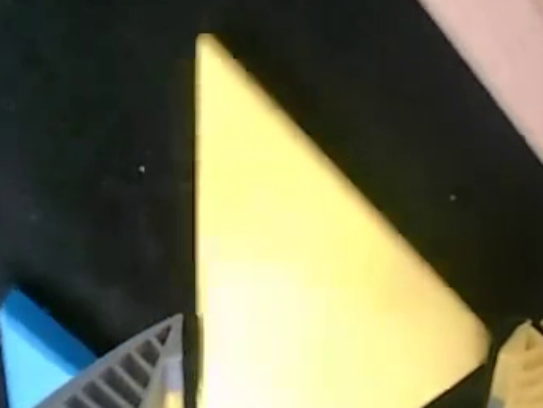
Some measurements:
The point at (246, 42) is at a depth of 10.3cm.
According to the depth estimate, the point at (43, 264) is 11.3cm from the camera.
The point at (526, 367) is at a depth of 10.9cm.
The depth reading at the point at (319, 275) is 10.9cm.
